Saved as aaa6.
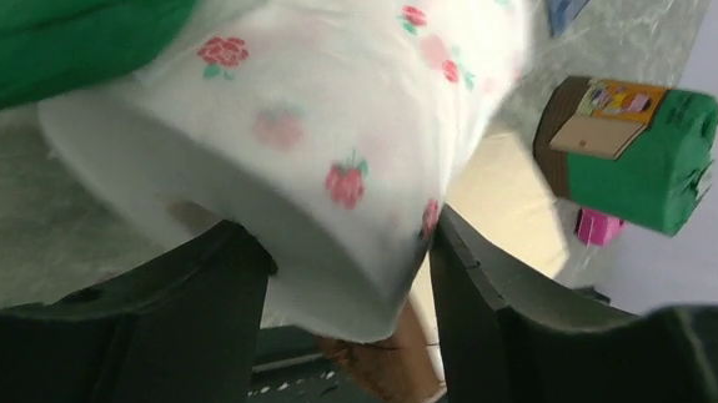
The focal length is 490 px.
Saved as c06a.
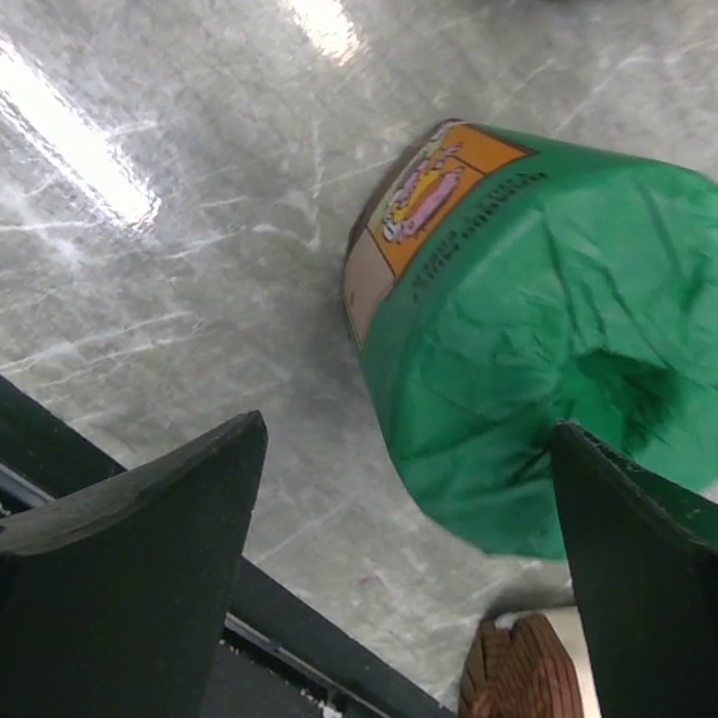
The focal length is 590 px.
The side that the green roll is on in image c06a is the right.
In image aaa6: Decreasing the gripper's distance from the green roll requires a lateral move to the right.
